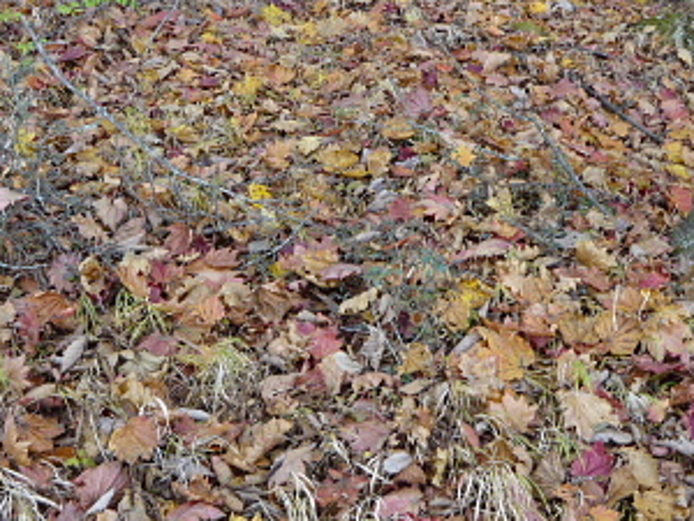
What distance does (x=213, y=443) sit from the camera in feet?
8.56

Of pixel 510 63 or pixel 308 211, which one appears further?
pixel 510 63

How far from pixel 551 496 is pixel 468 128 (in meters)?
2.25

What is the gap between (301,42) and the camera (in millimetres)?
5220

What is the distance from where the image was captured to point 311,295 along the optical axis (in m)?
3.20

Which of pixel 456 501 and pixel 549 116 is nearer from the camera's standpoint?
pixel 456 501

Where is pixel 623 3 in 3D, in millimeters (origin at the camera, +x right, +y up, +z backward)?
(2604, 2423, -7428)

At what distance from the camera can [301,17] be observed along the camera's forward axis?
576 cm

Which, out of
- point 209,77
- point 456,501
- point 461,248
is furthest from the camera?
point 209,77

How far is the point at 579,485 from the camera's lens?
2524mm

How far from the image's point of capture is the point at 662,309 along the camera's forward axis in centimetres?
301

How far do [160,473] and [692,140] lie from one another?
3403 mm

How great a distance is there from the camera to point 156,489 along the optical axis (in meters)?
2.52

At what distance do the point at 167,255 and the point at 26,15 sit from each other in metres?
3.04

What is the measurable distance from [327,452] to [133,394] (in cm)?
67

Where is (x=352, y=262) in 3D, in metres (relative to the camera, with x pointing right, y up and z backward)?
(0.02, -0.01, -3.28)

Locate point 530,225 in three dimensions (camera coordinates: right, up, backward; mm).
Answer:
(812, 157, -3537)

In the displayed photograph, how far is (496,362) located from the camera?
2.78 metres

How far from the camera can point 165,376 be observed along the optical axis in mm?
2818

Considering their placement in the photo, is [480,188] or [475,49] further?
[475,49]

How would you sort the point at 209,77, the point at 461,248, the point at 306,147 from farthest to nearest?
1. the point at 209,77
2. the point at 306,147
3. the point at 461,248

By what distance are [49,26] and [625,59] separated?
3868 millimetres

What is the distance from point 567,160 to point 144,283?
2152 mm
